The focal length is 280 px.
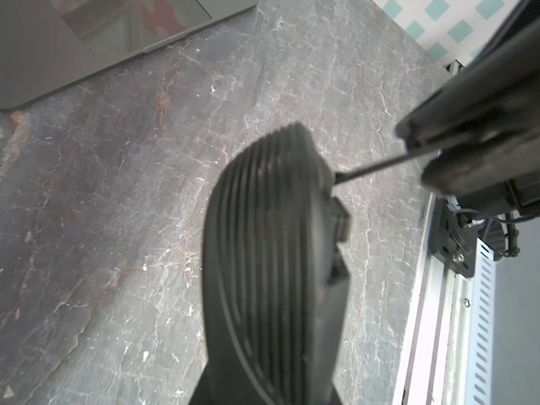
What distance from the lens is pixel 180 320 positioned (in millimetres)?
212

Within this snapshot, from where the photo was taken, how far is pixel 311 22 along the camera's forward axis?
0.401m

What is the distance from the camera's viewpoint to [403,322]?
302 millimetres

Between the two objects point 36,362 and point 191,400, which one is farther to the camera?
point 36,362

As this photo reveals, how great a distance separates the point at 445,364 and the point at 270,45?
402 mm

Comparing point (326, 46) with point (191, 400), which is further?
point (326, 46)

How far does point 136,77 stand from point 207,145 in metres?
0.088

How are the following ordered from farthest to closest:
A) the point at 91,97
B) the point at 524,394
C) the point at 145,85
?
1. the point at 524,394
2. the point at 145,85
3. the point at 91,97

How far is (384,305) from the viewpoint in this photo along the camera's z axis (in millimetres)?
298

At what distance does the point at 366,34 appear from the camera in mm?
453

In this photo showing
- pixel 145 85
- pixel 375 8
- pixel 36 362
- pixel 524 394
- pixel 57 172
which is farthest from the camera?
pixel 375 8

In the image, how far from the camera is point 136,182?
0.751 ft

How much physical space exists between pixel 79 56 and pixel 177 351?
9.58 inches

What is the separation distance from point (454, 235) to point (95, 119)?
425 mm

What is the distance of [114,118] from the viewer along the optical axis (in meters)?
0.237

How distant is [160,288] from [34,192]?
0.363 feet

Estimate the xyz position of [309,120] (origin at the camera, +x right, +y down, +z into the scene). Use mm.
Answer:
(48, -93, 338)

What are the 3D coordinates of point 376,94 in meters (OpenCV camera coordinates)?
(0.155, -0.148, 0.410)

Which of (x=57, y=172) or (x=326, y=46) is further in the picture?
(x=326, y=46)

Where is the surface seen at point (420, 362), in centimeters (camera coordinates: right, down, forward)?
(15.8, 15.7, 29.6)

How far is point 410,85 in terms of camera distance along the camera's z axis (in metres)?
0.458

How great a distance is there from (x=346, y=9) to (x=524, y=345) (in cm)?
52.1

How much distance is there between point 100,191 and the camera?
8.44 inches
